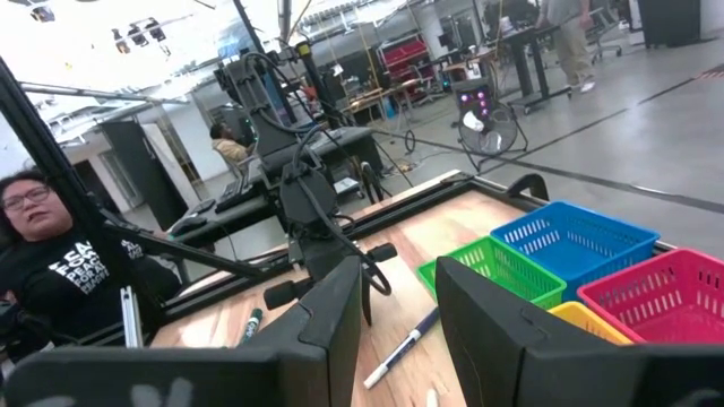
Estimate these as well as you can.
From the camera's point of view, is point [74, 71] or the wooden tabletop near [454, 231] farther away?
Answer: Point [74, 71] is further.
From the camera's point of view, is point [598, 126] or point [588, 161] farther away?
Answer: Point [598, 126] is further.
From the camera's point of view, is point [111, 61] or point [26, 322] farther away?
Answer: Point [111, 61] is further.
